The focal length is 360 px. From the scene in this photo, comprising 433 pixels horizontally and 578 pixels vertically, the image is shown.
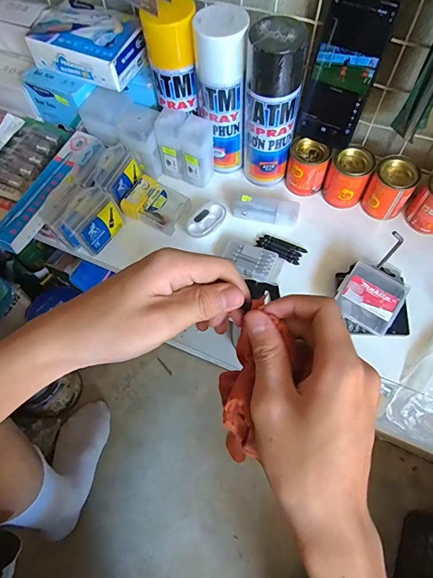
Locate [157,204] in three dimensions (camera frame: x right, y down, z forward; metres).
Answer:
(-0.084, -0.119, 0.516)

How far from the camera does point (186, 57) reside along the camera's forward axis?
1.427ft

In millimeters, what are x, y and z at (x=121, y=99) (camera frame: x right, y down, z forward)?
(-134, -267, 514)

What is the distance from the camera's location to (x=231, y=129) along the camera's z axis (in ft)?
1.619

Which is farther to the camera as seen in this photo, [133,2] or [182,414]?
[182,414]

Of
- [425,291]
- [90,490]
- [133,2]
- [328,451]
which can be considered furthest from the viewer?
[90,490]

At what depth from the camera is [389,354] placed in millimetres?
446

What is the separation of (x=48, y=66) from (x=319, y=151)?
39.8cm

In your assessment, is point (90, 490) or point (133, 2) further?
point (90, 490)

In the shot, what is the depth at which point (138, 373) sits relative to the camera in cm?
80.0

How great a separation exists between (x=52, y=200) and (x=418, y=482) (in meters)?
0.810

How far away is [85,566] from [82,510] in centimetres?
8.5

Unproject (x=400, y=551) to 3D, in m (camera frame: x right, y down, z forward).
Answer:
(0.323, 0.460, 0.640)

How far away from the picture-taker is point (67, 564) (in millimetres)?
621

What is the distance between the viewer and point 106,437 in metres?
0.728

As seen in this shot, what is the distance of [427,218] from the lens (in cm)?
48.3

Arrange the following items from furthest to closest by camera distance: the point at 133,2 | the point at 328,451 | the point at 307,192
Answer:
the point at 307,192, the point at 133,2, the point at 328,451

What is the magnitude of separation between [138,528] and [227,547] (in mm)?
164

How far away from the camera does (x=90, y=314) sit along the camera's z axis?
8.94 inches

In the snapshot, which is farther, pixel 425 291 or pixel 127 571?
pixel 127 571

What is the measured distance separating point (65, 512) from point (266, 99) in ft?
2.224

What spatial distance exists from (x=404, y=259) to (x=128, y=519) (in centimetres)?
64.3

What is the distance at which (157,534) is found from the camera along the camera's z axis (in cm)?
66.0
